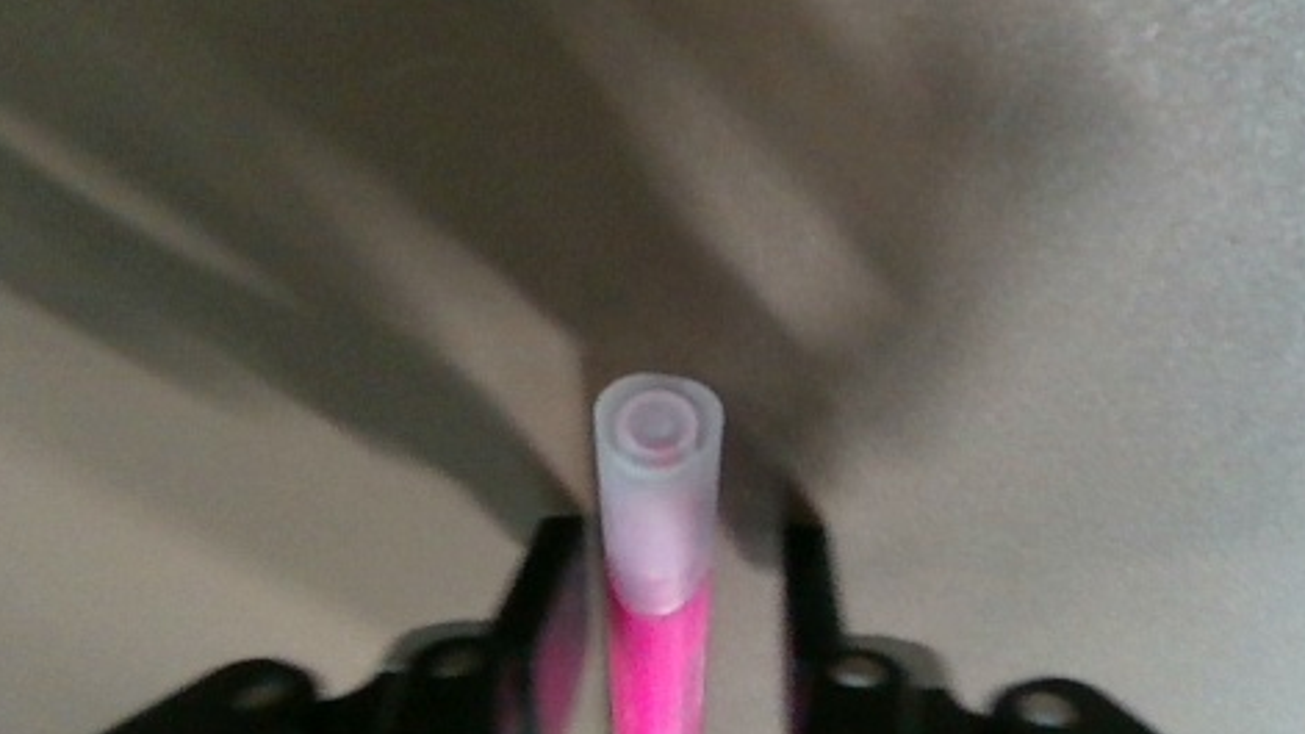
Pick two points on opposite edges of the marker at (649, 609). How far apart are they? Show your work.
True size ≈ 1.5 cm
Edges: (608, 609), (710, 609)
Size in pixels = 710 − 608 = 102 px
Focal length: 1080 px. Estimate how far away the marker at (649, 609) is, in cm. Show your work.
Depth = focal length × true size ÷ size in pixels = 1080 × 1.5 ÷ 102 = 15.9 cm
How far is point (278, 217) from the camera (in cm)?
11.9
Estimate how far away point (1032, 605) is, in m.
0.17
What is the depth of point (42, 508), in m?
0.17
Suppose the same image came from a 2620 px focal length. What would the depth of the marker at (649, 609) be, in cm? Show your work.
Depth = focal length × true size ÷ size in pixels = 2620 × 1.5 ÷ 102 = 38.5 cm
